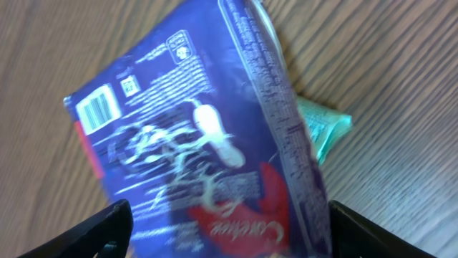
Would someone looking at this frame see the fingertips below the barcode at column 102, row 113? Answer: Yes.
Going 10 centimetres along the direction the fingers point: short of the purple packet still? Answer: No.
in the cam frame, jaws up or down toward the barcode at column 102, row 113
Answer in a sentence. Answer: That's a move up.
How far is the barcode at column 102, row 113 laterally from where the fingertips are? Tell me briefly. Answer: Around 8.0 centimetres left.
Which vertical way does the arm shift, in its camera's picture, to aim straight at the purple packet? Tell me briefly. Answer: Up, in its own frame.
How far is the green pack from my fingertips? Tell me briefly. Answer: 10.5 centimetres in a straight line.
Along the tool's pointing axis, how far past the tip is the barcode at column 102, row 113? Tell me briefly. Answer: About 6.7 centimetres along the axis.
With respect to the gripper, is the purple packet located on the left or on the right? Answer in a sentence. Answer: Pretty sure it's left.
